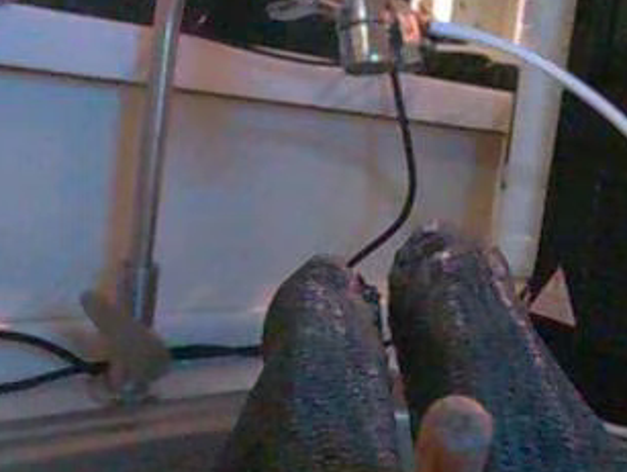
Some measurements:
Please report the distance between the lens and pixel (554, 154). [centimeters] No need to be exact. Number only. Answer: 63
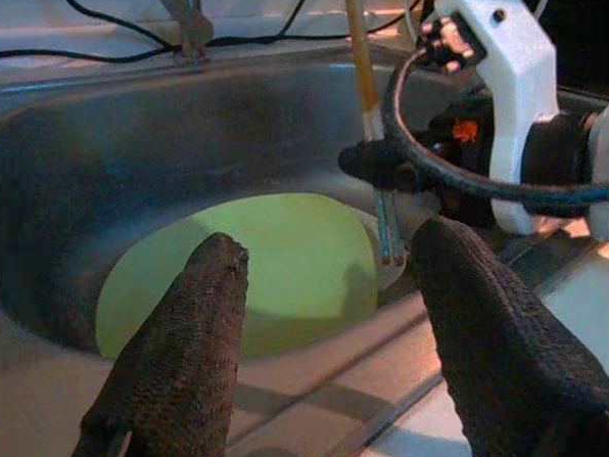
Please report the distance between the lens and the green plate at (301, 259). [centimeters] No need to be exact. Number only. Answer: 34
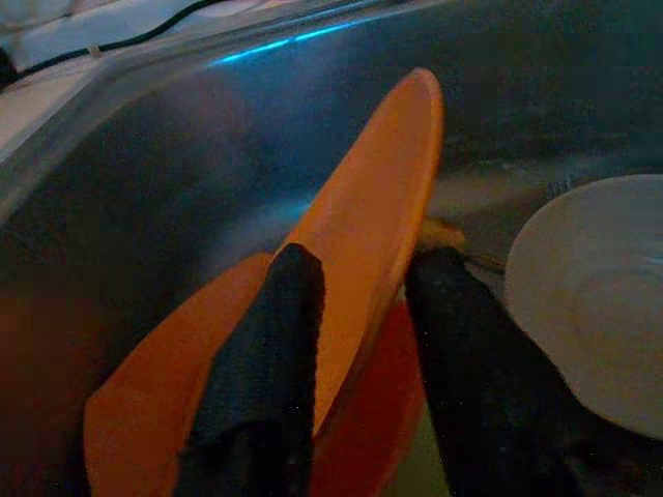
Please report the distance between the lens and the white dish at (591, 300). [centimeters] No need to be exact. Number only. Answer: 28
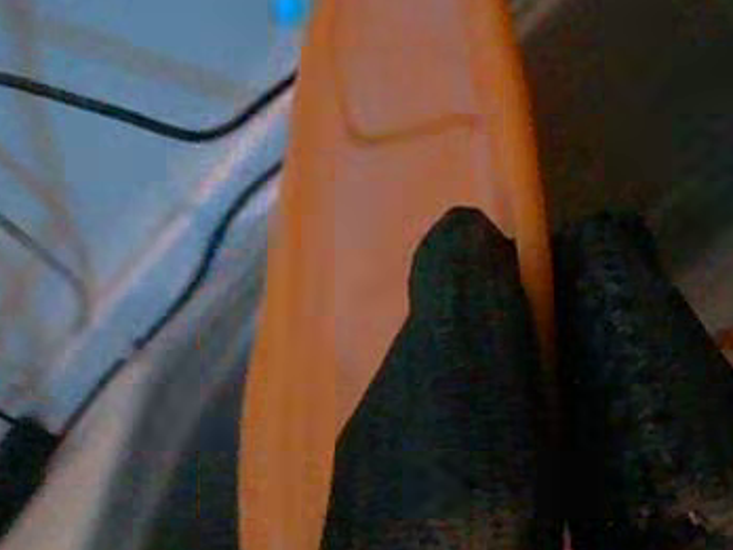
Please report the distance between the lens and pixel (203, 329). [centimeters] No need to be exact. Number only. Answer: 46
